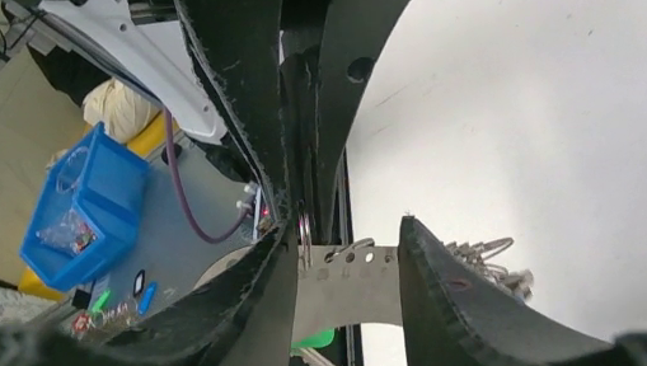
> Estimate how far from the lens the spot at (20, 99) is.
284.8 centimeters
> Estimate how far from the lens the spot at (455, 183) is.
47.6 centimeters
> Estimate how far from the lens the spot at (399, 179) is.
52.7 centimeters
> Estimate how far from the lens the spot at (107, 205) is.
87.4 centimeters
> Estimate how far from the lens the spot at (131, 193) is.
93.1 centimeters
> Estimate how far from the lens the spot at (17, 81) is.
285.5 centimeters
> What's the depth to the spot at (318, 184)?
17.2 centimeters
